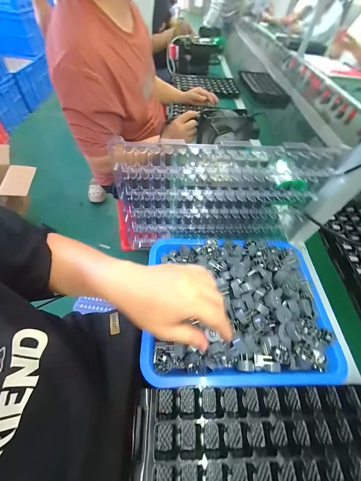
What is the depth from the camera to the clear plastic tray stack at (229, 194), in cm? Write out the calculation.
Edge pixels: (110, 145), (349, 151)
Physical span across the line of sight ≈ 46.3 cm
Span in the image = √((349 - 110)² + (151 - 145)²) = 239 px
Focal length ≈ 190 px
Depth = focal length · physical span / span in the image = 190 · 46.3 / 239 = 36.8 cm
